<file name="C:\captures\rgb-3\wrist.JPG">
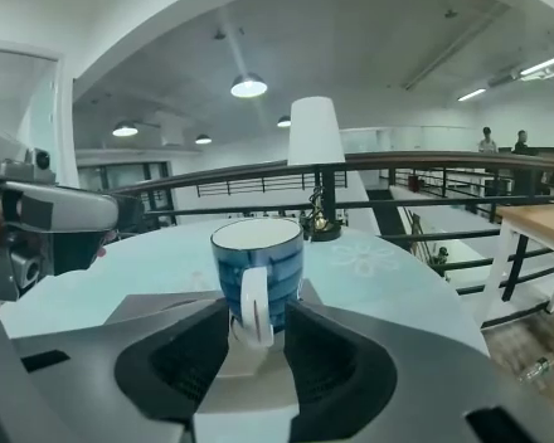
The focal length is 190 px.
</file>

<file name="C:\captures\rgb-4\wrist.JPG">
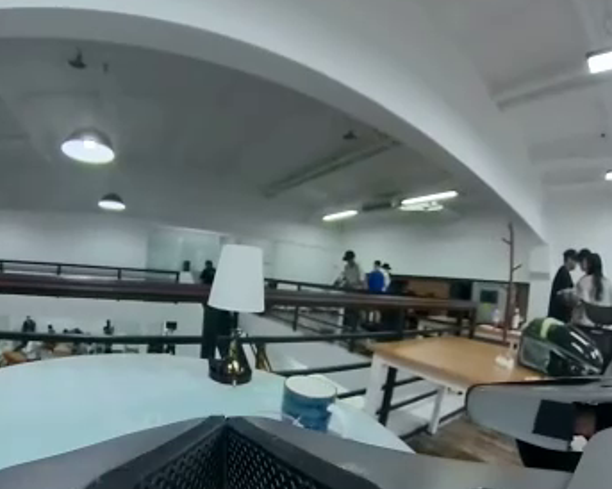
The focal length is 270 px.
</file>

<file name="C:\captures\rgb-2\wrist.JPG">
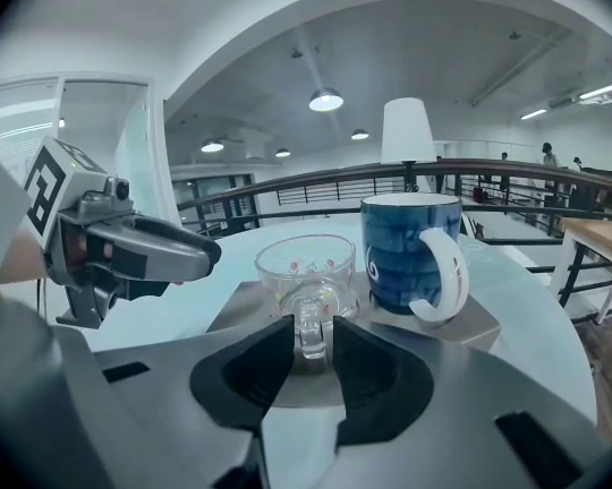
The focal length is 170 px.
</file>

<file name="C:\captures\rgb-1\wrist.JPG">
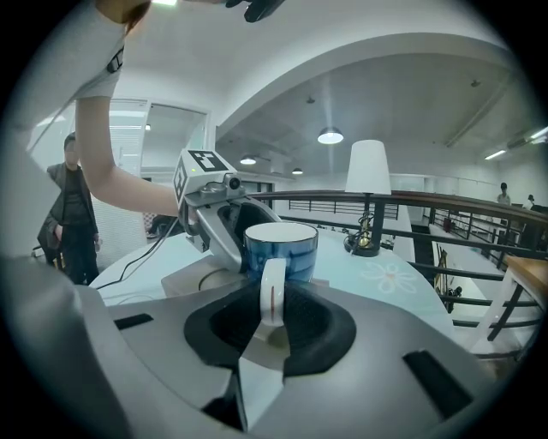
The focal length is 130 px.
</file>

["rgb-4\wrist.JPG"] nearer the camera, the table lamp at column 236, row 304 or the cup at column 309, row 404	The cup
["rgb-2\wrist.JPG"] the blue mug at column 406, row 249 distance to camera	3.8 in
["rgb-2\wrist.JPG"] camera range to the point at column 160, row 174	51.8 in
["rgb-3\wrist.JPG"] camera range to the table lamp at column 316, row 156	17.4 in
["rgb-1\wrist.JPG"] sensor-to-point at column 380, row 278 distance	9.8 in
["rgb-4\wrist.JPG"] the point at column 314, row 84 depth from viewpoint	58.1 in
